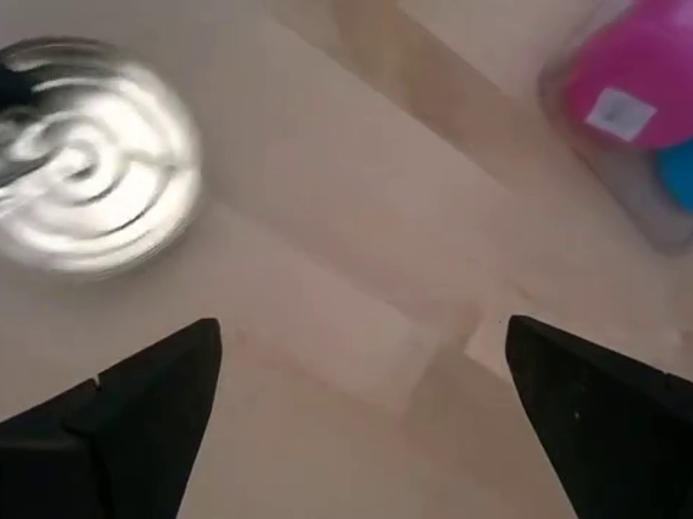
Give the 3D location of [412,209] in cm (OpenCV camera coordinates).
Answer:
(3.3, -2.5, 23.9)

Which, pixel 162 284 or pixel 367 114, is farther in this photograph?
pixel 367 114

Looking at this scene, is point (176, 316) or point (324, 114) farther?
point (324, 114)

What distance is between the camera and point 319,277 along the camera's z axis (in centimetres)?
22.1

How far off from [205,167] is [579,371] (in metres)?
0.175

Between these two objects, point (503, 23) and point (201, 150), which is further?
point (503, 23)

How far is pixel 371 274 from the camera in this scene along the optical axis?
0.229m

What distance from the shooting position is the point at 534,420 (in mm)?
99

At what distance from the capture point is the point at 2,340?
0.178 meters

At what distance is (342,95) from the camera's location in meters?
0.234

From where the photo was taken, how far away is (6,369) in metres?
0.178

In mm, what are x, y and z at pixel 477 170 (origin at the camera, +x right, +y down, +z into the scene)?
(69, -47, 252)

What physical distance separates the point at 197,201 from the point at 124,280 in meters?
0.046

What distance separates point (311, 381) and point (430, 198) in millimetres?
110

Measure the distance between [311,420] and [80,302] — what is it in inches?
4.44

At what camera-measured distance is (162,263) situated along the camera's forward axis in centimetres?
20.0

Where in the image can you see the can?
(68, 152)

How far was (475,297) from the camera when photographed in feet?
0.803
